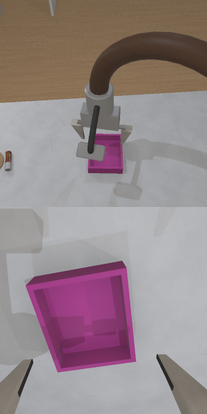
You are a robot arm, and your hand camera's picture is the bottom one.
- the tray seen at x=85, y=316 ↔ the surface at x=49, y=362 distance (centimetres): 10.3
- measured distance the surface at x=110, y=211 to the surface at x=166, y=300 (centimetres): 12.8
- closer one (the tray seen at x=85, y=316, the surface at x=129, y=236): surface at x=129, y=236
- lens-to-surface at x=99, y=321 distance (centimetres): 25.3
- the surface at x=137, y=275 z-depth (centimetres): 22.8
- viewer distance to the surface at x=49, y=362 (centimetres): 28.6
